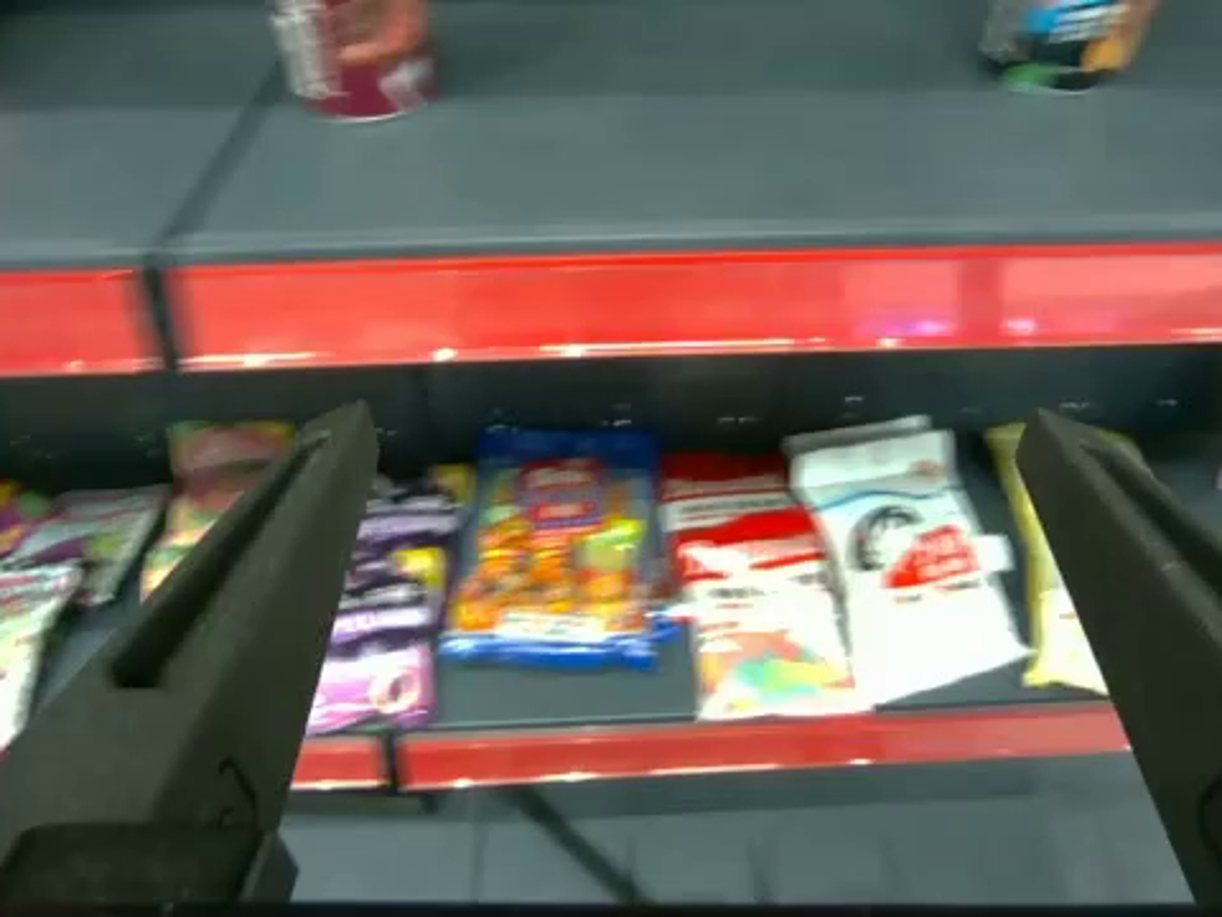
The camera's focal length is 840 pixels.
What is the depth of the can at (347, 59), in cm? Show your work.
True size ≈ 7.2 cm
Opposite edges: (283, 59), (431, 59)
Size in pixels = 431 - 283 = 148 px
Distance = focal length × true size / size in pixels = 840 × 7.2 / 148 = 40.9 cm
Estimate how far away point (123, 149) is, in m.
0.402
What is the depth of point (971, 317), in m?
0.340
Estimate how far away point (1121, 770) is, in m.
1.011
